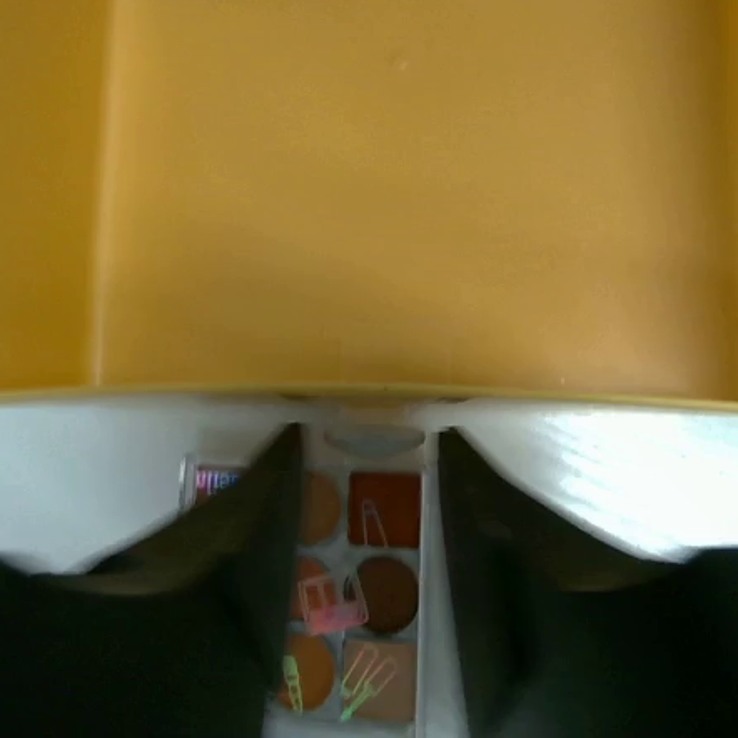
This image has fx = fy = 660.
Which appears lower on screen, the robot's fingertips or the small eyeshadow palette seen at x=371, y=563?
the small eyeshadow palette seen at x=371, y=563
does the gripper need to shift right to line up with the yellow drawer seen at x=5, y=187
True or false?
false
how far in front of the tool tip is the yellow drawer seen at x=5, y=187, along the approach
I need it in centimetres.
5.1
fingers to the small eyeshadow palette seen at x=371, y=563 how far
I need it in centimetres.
3.5
